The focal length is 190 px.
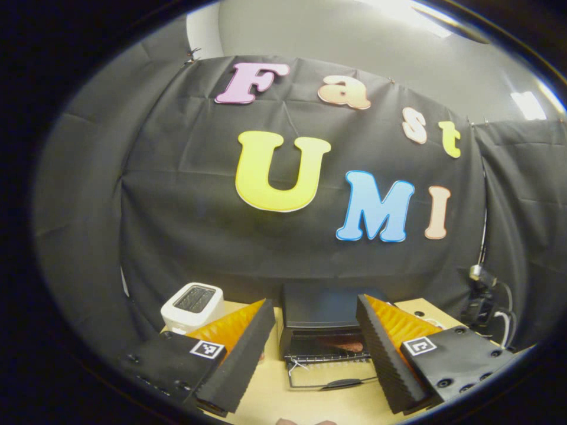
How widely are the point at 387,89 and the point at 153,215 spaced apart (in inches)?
51.86

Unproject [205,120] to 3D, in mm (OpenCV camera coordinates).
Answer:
(-347, -439, 665)

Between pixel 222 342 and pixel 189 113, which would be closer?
pixel 222 342

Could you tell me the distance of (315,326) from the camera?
354 millimetres

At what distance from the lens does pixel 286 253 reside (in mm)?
713

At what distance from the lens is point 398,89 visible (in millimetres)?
681

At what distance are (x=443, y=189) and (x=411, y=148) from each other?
1.058ft

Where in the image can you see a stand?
[478, 295]

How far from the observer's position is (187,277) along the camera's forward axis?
2.293 ft

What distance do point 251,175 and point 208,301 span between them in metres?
0.508

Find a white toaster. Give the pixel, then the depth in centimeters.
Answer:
(192, 302), 43.8 centimeters

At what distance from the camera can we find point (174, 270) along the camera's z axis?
0.694m

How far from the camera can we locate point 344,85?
2.249 ft

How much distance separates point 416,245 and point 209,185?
0.989m

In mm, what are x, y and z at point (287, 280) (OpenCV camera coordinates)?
(9, 311, 716)

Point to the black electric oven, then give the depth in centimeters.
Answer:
(322, 310), 43.1 centimeters

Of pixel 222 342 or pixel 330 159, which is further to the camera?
pixel 330 159

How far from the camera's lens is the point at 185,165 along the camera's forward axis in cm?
67.1

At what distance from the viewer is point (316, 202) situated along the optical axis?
71.3 centimetres

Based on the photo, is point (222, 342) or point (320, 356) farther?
point (320, 356)
